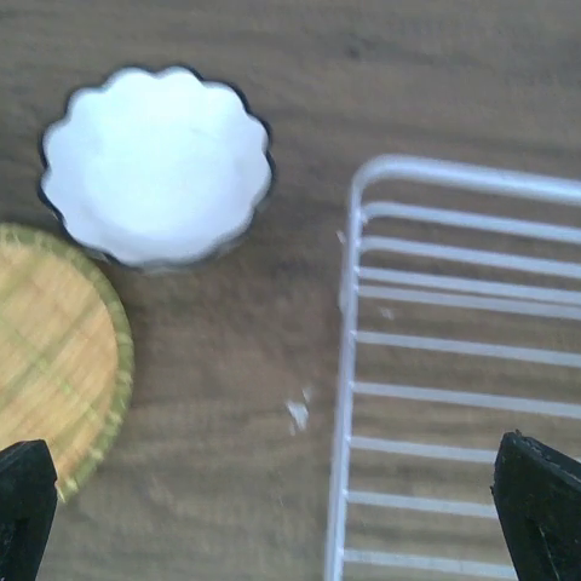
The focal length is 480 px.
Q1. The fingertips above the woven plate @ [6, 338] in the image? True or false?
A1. false

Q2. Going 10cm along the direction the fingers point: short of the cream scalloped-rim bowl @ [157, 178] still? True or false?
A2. true

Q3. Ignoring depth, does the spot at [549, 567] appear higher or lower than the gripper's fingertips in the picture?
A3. lower

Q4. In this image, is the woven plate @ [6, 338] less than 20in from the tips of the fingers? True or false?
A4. true

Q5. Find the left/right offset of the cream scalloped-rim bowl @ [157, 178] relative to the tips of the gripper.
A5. left by 76mm

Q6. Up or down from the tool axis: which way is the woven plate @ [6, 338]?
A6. down

